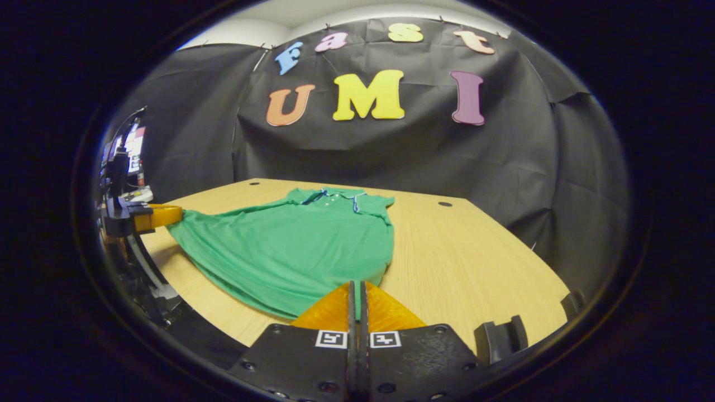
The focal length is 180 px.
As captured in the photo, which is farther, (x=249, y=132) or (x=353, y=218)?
(x=249, y=132)

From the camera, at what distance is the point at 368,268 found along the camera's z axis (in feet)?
0.841

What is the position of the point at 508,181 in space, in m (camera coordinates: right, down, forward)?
(0.618, -0.115, 0.540)

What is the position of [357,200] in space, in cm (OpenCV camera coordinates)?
(-0.7, -2.1, 55.8)

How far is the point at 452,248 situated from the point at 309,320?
1.050 feet

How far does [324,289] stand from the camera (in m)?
0.204

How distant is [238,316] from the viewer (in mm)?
134

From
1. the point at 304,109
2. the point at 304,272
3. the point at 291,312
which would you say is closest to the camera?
the point at 291,312

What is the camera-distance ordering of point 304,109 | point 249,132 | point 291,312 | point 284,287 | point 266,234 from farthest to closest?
point 249,132, point 304,109, point 266,234, point 284,287, point 291,312

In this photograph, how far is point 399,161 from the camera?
74.1 cm

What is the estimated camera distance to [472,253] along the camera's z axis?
0.288 meters

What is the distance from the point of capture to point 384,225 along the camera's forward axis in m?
0.407

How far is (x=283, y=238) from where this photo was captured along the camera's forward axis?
0.323 metres

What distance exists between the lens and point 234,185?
2.417 ft

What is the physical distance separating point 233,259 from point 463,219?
0.561 m

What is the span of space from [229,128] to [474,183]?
1.420 metres

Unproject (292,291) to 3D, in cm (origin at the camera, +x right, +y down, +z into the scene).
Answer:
(-8.7, 12.6, 19.6)

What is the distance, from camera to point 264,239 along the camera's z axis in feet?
1.022

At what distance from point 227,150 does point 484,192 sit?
56.40 inches

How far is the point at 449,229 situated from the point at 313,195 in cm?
41.3

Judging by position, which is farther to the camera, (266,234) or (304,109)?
(304,109)

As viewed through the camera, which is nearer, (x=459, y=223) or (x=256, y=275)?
(x=256, y=275)

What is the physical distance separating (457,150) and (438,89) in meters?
0.325
